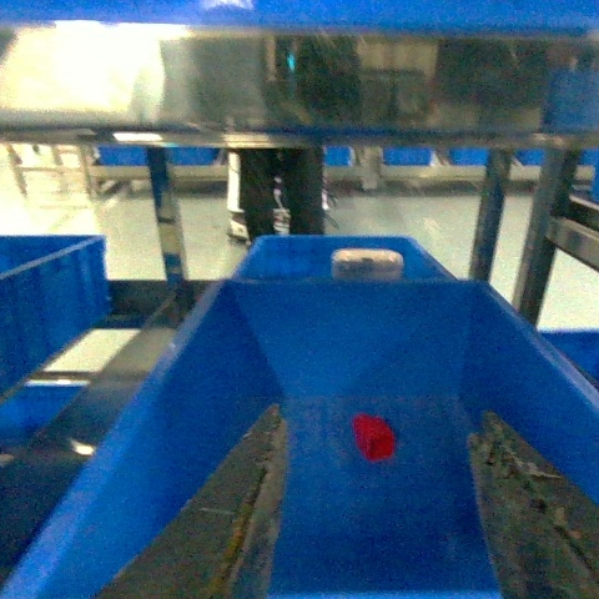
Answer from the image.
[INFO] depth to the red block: 574 millimeters.
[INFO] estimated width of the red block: 48 millimeters.
